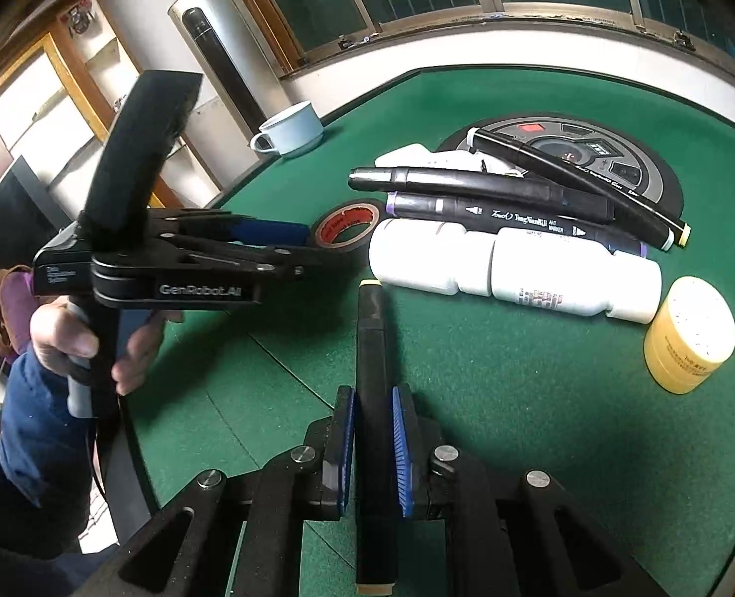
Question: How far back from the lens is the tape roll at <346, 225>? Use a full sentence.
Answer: In camera coordinates, the tape roll at <346, 225> has a depth of 21.4 cm.

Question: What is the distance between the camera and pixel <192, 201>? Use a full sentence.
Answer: Pixel <192, 201> lies at roughly 158.9 cm from the camera.

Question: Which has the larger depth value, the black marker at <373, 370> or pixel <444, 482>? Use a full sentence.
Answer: Of the pair the black marker at <373, 370> and pixel <444, 482>, the one farther out is the black marker at <373, 370>.

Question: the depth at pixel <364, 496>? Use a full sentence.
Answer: The camera is separated from pixel <364, 496> by 8.4 cm.

